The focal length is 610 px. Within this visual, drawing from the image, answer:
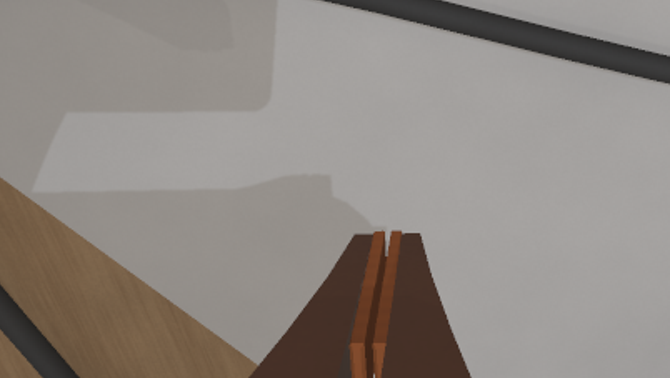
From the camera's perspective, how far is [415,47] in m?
0.143

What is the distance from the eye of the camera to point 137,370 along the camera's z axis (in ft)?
0.646

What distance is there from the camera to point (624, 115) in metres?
0.142

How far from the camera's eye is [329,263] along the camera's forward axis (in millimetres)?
172

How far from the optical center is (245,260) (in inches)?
6.90

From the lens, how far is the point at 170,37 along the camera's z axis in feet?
0.498

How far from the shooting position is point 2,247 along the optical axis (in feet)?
0.607
